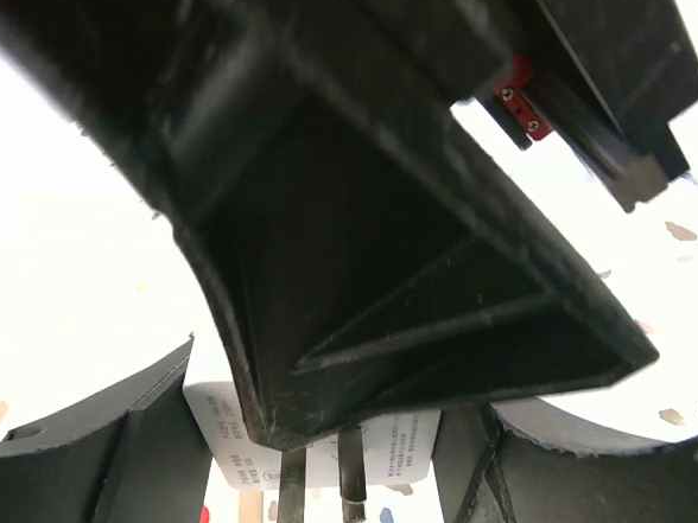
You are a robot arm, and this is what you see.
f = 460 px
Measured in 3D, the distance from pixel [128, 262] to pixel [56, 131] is 298 millimetres.
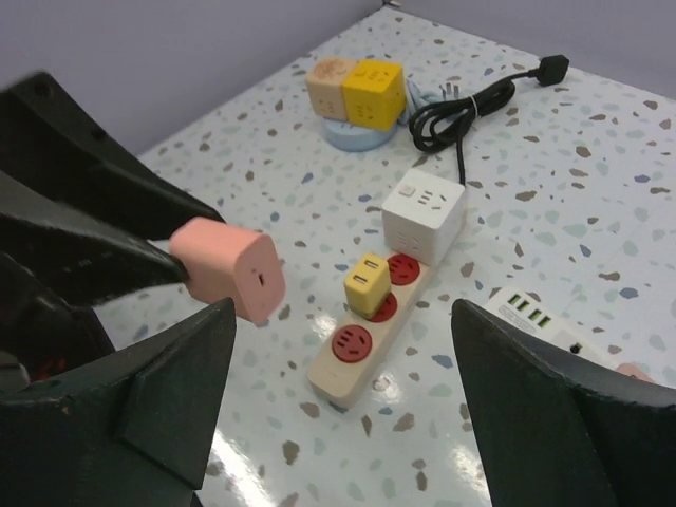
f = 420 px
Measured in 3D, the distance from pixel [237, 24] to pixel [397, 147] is 365 millimetres.
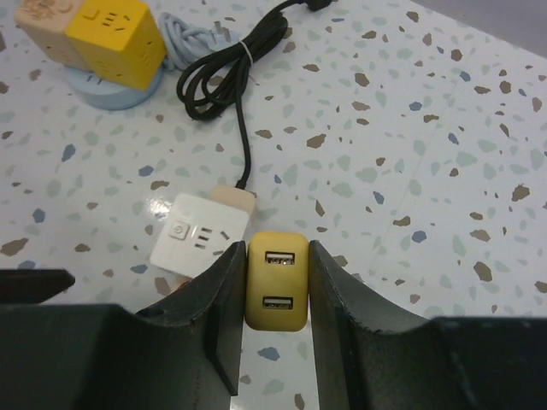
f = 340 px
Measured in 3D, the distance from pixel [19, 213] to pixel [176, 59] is 229 millimetres.
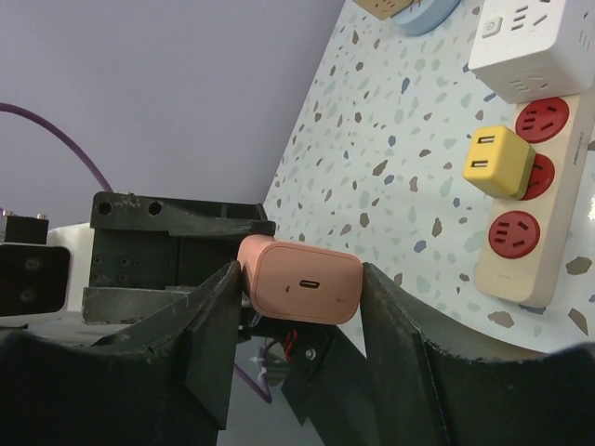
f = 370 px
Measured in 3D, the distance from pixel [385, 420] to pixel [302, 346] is 393 millimetres.
